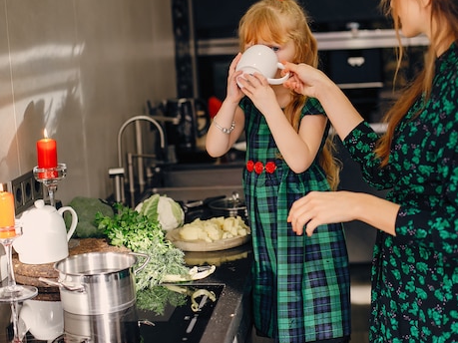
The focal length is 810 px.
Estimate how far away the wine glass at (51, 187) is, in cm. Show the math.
Edge pixels: (56, 165), (56, 207)
Physical size: about 10.3 cm
Apparent size = 207 - 165 = 42 px
Depth = focal length * physical size / apparent size = 810 * 10.3 / 42 = 198.6 cm
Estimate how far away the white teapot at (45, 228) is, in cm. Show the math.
Edge pixels: (16, 221), (77, 221)
Physical size: about 14.2 cm
Apparent size = 77 - 16 = 61 px
Depth = focal length * physical size / apparent size = 810 * 14.2 / 61 = 188.6 cm
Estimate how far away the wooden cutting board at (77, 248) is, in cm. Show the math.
Edge pixels: (15, 276), (128, 252)
Physical size: about 26.9 cm
Apparent size = sqrt((128 - 15)^2 + (276 - 252)^2) = 116 px
Depth = focal length * physical size / apparent size = 810 * 26.9 / 116 = 187.8 cm
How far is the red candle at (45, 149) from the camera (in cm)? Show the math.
Edge pixels: (45, 129), (47, 169)
Physical size: about 9.8 cm
Apparent size = sqrt((47 - 45)^2 + (169 - 129)^2) = 40 px
Depth = focal length * physical size / apparent size = 810 * 9.8 / 40 = 198.5 cm
